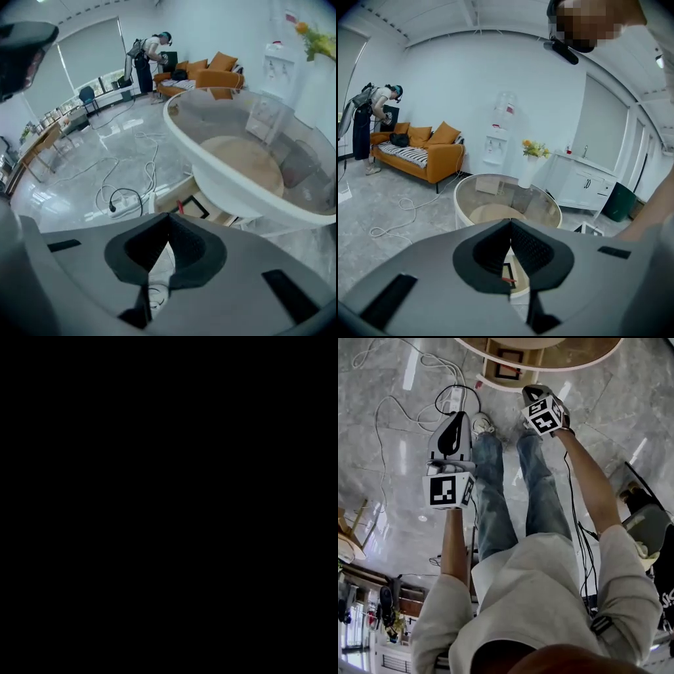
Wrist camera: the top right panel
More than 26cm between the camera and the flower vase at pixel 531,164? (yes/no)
yes
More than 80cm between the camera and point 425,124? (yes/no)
yes
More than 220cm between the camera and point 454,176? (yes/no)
no
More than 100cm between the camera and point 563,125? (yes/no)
yes
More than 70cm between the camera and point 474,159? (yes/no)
yes
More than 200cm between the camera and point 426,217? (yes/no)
no
